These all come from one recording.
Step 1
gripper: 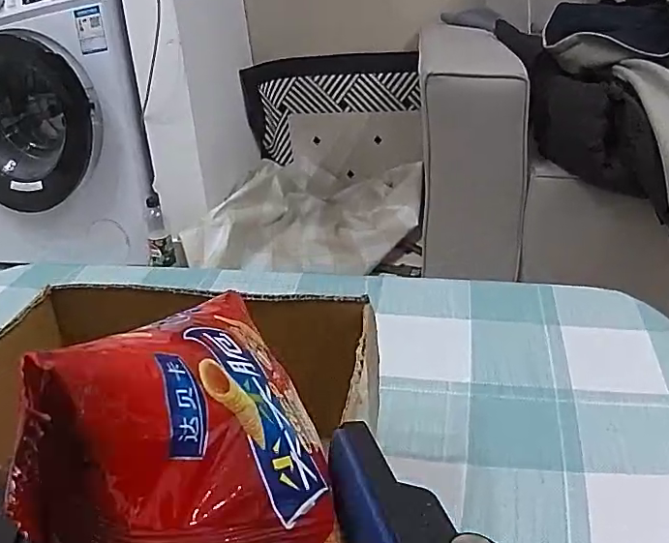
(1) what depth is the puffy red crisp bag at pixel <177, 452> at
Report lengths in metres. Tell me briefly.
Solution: Around 0.089 m.
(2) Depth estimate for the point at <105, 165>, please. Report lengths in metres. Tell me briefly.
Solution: Approximately 1.359 m.
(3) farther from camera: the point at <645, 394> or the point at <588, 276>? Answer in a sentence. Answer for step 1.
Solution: The point at <588, 276> is more distant.
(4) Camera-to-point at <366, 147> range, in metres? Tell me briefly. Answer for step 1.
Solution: Close to 1.824 m.
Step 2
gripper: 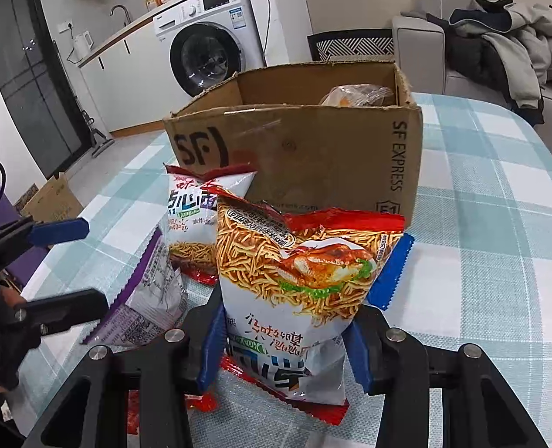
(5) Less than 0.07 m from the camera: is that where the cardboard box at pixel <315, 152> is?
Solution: no
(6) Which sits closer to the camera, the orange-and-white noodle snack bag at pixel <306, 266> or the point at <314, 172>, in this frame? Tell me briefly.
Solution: Going with the orange-and-white noodle snack bag at pixel <306, 266>.
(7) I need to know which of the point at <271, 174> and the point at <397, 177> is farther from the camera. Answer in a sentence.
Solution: The point at <271, 174> is the farther one.
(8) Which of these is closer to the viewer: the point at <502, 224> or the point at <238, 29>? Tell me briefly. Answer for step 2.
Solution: The point at <502, 224>, it seems.
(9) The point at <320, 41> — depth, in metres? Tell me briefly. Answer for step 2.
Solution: Maybe 1.409 m.
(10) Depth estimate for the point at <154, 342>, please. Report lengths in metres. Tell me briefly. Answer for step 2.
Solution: Roughly 0.077 m.
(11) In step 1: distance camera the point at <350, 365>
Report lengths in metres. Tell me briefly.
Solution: Roughly 0.324 m.
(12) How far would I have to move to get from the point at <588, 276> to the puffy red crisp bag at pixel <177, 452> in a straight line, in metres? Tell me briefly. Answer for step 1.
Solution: 1.111 m
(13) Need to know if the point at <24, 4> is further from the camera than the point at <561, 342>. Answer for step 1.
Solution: yes
